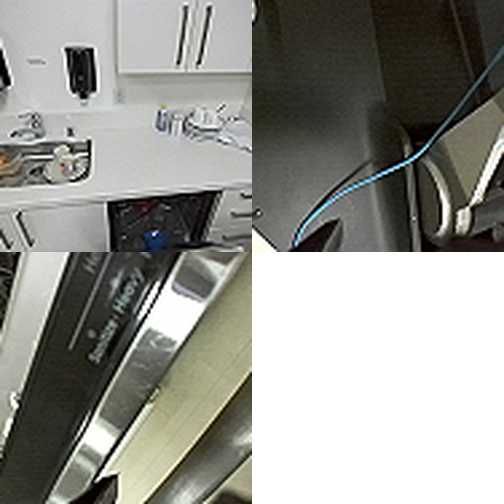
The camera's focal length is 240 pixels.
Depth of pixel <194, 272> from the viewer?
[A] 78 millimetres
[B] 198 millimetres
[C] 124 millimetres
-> [B] 198 millimetres
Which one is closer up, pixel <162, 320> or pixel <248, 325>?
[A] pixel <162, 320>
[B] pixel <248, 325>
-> [A] pixel <162, 320>
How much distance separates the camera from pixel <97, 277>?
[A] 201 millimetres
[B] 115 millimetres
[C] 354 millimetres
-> [A] 201 millimetres
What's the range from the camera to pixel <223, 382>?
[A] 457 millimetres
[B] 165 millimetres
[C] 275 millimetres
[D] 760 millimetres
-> [D] 760 millimetres
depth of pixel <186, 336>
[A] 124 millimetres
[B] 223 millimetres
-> [B] 223 millimetres
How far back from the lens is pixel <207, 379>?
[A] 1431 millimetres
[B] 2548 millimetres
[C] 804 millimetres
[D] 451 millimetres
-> [C] 804 millimetres
